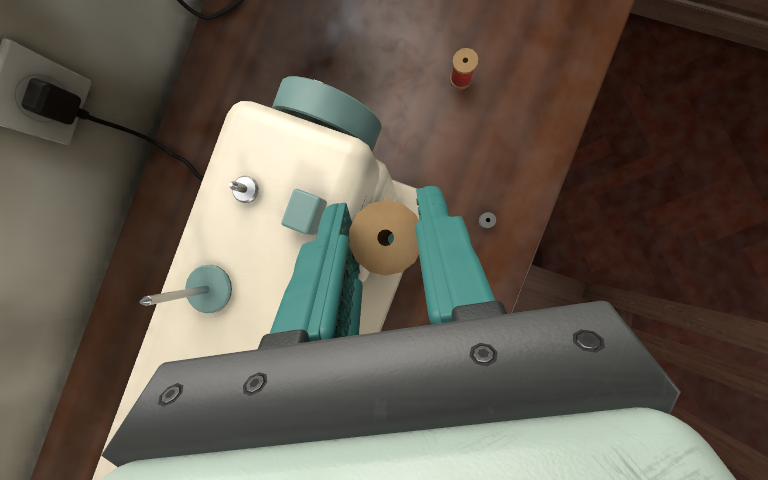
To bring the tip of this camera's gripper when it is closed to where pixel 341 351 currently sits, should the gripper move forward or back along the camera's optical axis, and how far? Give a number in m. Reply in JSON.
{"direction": "back", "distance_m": 0.087}

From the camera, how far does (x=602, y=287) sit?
2.172ft

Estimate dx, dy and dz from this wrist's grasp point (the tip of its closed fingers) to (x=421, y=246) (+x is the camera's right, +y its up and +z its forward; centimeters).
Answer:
(1.1, -1.0, -4.5)

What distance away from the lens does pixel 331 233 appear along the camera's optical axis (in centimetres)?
12.6

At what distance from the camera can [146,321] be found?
1.633ft

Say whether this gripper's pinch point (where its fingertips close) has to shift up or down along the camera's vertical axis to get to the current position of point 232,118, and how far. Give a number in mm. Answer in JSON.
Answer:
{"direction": "up", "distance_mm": 73}

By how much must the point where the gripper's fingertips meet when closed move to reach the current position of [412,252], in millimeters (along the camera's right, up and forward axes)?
(10, -13, -19)

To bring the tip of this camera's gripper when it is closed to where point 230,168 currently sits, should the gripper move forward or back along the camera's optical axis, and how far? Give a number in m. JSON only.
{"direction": "forward", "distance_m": 0.068}

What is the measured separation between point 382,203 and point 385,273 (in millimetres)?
29

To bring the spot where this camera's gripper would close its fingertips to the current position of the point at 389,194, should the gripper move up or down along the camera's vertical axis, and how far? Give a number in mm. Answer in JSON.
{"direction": "up", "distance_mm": 35}

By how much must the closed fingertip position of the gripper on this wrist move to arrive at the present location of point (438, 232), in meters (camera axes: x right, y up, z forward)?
(0.017, -0.006, -0.043)

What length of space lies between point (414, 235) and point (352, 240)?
0.084ft

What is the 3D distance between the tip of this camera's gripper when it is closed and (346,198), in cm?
7.1

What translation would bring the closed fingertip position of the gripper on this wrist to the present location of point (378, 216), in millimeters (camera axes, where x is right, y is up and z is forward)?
(-4, 1, -17)

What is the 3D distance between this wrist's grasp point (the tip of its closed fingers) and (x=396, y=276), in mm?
250

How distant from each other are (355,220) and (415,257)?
0.095ft

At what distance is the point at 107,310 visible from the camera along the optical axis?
50.5 centimetres

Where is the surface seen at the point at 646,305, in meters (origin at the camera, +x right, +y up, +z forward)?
(0.431, -0.107, 0.546)

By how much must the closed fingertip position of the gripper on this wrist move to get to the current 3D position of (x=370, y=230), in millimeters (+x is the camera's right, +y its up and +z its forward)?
(-7, -4, -17)

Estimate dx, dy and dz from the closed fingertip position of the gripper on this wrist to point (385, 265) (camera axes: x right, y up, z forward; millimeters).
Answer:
(-1, -19, -17)
